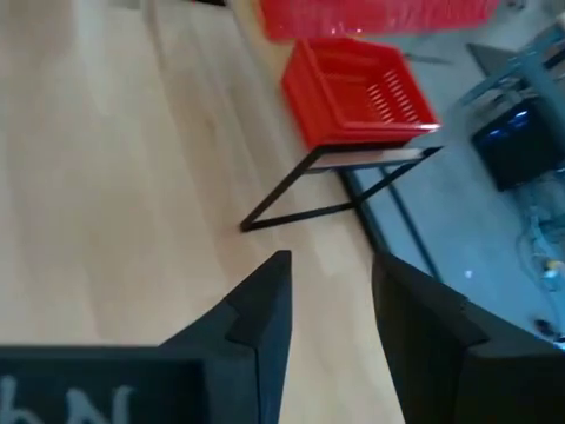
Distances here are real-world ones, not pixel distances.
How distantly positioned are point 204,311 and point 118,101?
281 mm

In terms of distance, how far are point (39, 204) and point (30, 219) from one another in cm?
1.9

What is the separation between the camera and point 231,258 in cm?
45.6

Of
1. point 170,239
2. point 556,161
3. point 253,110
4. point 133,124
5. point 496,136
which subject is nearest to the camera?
point 170,239

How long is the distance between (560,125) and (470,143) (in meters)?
0.55

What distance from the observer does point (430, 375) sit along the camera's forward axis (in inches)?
2.73

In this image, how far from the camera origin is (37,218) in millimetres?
368

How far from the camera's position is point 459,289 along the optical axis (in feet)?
6.46

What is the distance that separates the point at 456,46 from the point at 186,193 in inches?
146.53

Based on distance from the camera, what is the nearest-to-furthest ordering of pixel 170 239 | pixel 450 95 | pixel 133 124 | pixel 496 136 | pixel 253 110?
pixel 170 239, pixel 133 124, pixel 253 110, pixel 496 136, pixel 450 95

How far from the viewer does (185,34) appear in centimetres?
58.8

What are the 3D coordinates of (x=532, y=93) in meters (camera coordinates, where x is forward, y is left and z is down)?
(2.666, -1.798, -0.851)

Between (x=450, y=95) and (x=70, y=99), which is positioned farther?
(x=450, y=95)

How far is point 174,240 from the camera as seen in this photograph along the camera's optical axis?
0.43 m

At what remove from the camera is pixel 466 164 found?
2.57m

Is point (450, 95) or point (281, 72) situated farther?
point (450, 95)

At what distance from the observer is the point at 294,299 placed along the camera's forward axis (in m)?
0.47

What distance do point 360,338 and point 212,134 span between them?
0.34 metres

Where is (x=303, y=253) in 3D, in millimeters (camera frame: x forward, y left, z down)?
(513, -28, 56)

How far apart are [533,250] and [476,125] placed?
1.03m

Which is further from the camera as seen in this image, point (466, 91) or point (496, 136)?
point (466, 91)

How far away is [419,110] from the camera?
423 millimetres

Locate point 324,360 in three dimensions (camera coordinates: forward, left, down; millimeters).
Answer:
(455, -50, 179)
